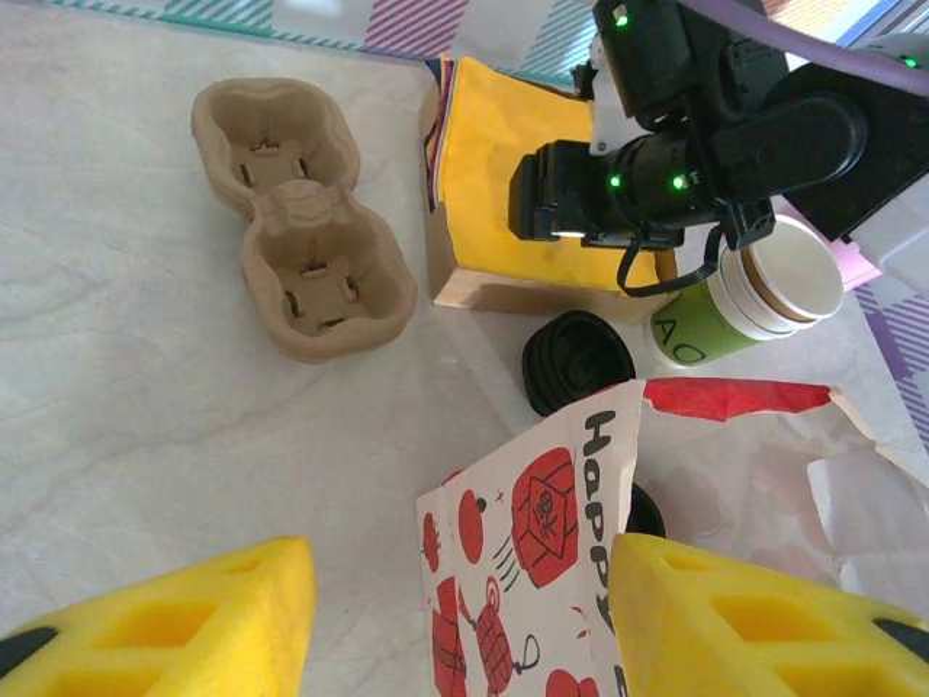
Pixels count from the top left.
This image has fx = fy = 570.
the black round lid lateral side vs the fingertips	right
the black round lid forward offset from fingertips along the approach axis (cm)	33.3
